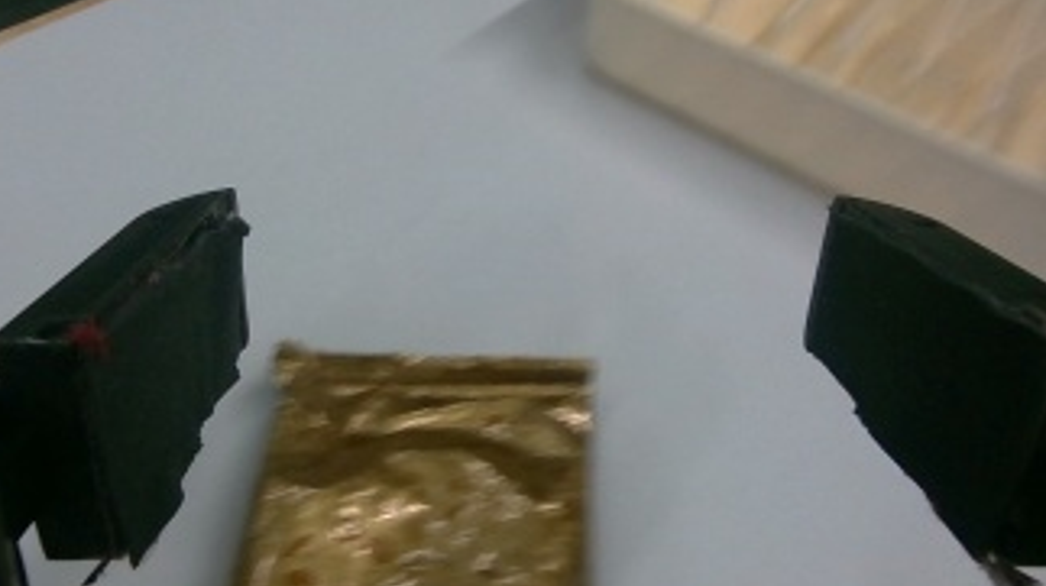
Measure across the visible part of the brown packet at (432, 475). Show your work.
Real size ≈ 8.1 cm
Edge pixels: (265, 469), (585, 482)
Size in pixels = √((585 - 265)² + (482 - 469)²) = 320 px
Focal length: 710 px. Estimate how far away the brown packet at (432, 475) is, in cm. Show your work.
Depth = focal length · real size / size in pixels = 710 · 8.1 / 320 = 18.0 cm
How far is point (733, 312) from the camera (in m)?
0.247
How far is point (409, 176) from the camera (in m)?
0.281
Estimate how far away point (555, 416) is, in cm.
19.4
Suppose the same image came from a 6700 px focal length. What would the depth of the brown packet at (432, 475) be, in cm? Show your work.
Depth = focal length · real size / size in pixels = 6700 · 8.1 / 320 = 169.6 cm
